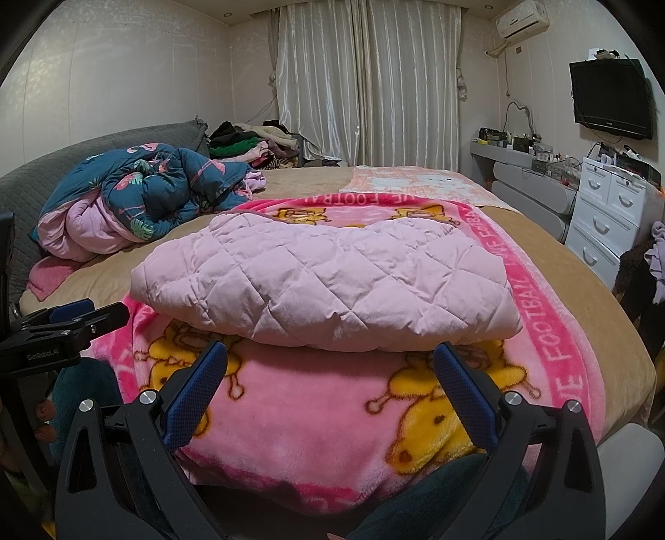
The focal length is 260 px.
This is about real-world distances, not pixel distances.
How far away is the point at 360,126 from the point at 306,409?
2.930m

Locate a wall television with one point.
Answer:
[610, 100]

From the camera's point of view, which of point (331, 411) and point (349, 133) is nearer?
point (331, 411)

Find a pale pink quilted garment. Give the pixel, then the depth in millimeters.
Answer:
(324, 278), 307 millimeters

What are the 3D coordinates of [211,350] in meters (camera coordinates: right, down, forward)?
(-0.055, 0.036, 0.105)

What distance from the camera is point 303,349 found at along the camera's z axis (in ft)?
1.074

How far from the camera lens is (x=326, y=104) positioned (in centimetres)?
248.9

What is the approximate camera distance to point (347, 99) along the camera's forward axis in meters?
2.389

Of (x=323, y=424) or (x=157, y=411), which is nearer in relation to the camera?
(x=157, y=411)

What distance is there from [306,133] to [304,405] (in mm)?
3057

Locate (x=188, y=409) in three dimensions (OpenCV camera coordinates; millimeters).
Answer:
(-54, 52, 75)

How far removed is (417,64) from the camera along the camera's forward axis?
203.9 cm

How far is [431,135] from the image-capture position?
2.499 m

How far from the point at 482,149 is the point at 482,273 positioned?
2793 millimetres

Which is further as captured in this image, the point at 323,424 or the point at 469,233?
the point at 469,233

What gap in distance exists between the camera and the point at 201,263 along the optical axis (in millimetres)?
363

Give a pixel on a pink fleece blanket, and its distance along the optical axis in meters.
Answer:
[316, 424], 0.243 meters

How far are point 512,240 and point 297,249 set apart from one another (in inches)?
23.82

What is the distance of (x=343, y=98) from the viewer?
239.4 centimetres

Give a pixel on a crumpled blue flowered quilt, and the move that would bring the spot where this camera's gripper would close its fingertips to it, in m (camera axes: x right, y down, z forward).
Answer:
(158, 187), offset (-0.715, -0.389, 0.707)

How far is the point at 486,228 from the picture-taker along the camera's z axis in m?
0.655
